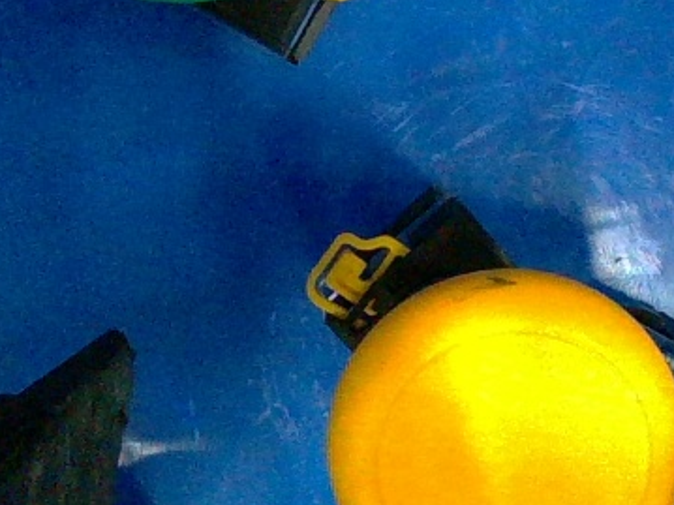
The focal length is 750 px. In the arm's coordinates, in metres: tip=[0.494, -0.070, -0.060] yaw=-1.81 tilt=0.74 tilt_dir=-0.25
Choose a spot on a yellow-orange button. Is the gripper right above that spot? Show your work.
Yellow-orange button: pixel (505, 440)
Spot straight below the gripper: (430, 359)
Offset right in the picture ≈ 0.005 m
Offset up in the picture ≈ -0.008 m
Picture right, in the arm's axes = (cos(yaw), sin(yaw)) = (cos(-1.81), sin(-1.81)) = (-0.237, -0.972)
Picture up, in the arm's axes = (-sin(yaw), cos(yaw)) = (0.972, -0.237)
Move = offset right * picture right + offset up * picture up = 0.005 * (-0.237, -0.972) + (-0.008) * (0.972, -0.237) = (-0.009, -0.003) m
Target = tip + move = (0.494, -0.070) + (-0.009, -0.003) = (0.485, -0.073) m
Distance to move = sqrt((-0.009)^2 + (-0.003)^2) = 0.009 m
Lined up (within 0.02 m)? 0.009 < 0.02, so yes
